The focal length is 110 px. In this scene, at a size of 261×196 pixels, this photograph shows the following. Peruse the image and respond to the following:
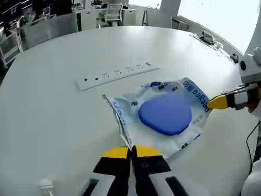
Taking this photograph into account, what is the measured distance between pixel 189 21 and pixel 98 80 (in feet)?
8.461

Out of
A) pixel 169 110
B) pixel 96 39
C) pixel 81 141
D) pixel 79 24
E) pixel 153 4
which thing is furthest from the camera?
pixel 153 4

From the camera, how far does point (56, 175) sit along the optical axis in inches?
5.26

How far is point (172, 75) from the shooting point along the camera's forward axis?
14.54 inches

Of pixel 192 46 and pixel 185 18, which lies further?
pixel 185 18

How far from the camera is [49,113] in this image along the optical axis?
217 millimetres

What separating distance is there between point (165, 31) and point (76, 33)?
2.429 feet

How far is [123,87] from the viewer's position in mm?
301

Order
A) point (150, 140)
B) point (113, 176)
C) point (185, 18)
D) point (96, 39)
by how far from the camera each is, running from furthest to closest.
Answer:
point (185, 18) > point (96, 39) > point (150, 140) > point (113, 176)

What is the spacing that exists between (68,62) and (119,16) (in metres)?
2.984

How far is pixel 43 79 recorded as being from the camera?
28.6 centimetres

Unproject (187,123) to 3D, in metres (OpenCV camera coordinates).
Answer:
(0.094, 0.043, 0.161)

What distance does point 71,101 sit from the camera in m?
0.249

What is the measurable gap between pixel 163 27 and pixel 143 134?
1.455 metres

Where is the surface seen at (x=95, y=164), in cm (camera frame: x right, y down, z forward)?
(-6.6, 12.3, 16.7)

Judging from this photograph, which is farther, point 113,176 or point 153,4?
point 153,4

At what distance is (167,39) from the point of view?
0.648 m

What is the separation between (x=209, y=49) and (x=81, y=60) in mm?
1113

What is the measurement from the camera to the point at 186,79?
22.0 cm

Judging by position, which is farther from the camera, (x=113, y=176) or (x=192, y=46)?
(x=192, y=46)

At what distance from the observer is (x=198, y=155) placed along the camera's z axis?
0.632ft

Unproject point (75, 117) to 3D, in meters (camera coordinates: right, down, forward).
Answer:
(-0.126, 0.043, 0.225)

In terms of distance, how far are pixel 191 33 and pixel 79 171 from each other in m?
1.699
